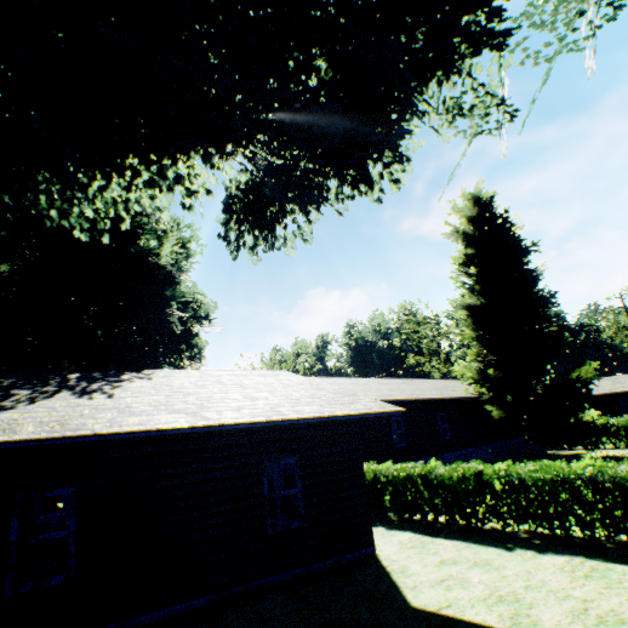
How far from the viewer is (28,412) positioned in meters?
7.26

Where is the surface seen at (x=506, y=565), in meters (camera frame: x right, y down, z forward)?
(4.22, 5.61, 8.88)

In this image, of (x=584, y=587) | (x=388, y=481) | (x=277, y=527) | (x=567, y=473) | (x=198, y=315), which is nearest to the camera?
(x=584, y=587)

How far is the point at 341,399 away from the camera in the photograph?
11.2m

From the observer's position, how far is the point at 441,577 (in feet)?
27.7

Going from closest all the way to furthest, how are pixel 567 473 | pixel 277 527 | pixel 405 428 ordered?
pixel 277 527 → pixel 567 473 → pixel 405 428

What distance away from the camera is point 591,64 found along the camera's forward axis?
12.1 m

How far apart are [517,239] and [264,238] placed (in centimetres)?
2626

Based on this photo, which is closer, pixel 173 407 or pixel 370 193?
pixel 173 407

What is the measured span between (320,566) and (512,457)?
25535 mm

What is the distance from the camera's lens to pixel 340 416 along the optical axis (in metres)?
9.51

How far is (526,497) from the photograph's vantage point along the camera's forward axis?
35.5ft

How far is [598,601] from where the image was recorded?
6965 millimetres

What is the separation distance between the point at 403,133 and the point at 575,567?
9390 mm

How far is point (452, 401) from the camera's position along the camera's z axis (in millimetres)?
27724

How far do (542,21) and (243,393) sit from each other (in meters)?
13.8

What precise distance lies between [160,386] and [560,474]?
11.0 metres

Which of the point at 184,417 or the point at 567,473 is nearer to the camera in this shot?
the point at 184,417

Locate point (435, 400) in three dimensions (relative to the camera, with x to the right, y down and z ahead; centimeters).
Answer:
(792, 579, 2629)

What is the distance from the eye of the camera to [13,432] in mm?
6133

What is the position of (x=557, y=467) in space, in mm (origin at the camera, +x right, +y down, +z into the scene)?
(6221, 3988, 10491)

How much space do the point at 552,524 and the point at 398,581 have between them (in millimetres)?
4627
